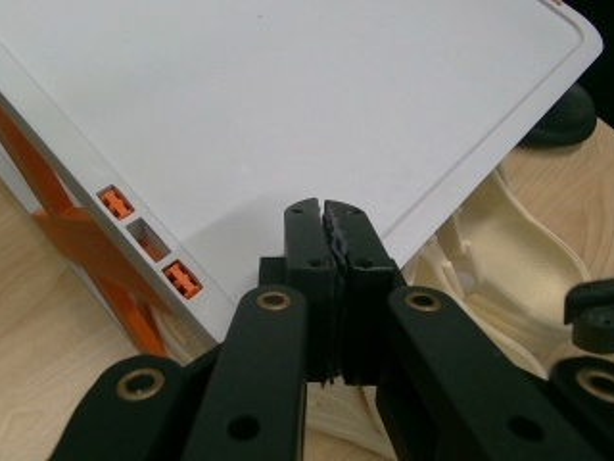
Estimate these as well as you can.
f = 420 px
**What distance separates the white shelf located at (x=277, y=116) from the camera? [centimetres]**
About 13.4 centimetres

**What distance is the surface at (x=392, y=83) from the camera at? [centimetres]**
About 15.6 centimetres

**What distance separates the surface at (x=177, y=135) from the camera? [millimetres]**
About 121 millimetres

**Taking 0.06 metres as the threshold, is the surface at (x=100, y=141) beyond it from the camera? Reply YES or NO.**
YES

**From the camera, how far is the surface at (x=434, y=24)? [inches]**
About 7.1 inches

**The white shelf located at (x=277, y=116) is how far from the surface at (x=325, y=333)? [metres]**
About 0.079 metres

